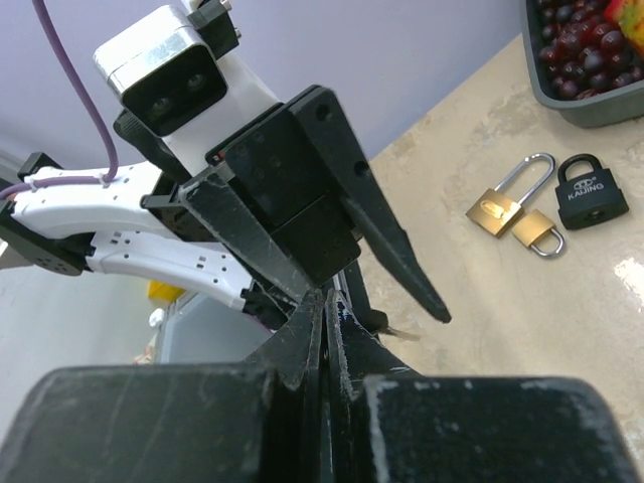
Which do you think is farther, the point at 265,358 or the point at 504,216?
the point at 504,216

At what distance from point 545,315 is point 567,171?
0.563ft

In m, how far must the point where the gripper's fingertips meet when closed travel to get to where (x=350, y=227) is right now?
0.090

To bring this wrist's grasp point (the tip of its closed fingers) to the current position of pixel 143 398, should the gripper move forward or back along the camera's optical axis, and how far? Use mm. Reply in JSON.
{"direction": "back", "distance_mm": 118}

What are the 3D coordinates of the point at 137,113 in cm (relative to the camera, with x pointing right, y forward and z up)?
(-8.1, 16.5, 5.6)

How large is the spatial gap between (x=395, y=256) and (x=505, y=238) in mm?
331

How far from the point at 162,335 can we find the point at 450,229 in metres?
0.785

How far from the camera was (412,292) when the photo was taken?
190mm

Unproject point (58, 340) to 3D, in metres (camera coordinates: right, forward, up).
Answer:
(-1.564, 2.256, -0.536)

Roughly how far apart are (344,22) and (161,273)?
1.476 feet

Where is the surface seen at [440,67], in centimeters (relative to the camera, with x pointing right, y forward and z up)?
(18.3, 65.4, 29.9)

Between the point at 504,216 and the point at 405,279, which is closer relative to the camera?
the point at 405,279

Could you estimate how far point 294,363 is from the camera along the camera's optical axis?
77 millimetres

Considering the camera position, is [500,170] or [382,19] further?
[382,19]

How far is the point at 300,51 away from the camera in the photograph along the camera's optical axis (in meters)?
0.614

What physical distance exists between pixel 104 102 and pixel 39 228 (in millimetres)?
296

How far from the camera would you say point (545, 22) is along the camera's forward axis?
52.4 centimetres

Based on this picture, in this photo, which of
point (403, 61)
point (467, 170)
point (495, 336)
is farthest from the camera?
point (403, 61)

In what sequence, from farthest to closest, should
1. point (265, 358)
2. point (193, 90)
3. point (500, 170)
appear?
point (500, 170) > point (193, 90) > point (265, 358)

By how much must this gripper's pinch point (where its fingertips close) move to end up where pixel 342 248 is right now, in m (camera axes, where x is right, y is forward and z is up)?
(0.009, 0.087, 0.018)

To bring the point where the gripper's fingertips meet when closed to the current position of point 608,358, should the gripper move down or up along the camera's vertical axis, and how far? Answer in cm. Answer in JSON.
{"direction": "down", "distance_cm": 7.9}

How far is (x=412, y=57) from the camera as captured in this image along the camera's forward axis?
0.639m

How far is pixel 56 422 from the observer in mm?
31

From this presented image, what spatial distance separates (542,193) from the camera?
0.456m

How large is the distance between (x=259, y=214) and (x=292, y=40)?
49.6 centimetres

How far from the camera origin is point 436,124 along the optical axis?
2.120ft

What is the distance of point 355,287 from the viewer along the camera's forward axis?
605mm
